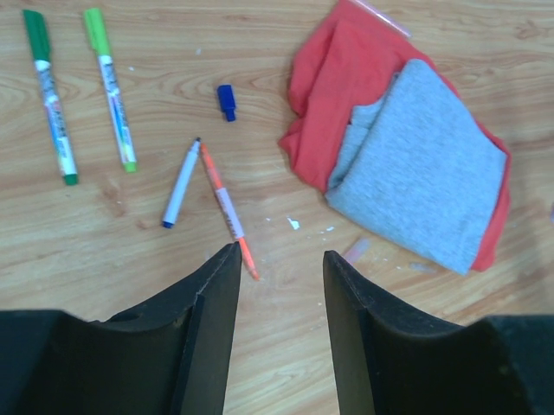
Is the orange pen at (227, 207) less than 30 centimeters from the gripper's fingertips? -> yes
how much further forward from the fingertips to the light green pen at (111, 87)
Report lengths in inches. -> roughly 6.8 inches
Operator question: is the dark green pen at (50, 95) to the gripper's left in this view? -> yes
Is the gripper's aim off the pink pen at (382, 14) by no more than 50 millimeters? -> no
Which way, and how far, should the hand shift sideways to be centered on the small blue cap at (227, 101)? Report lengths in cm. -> left 5.5 centimeters
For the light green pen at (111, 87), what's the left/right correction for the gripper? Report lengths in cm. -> left 14.6 centimeters
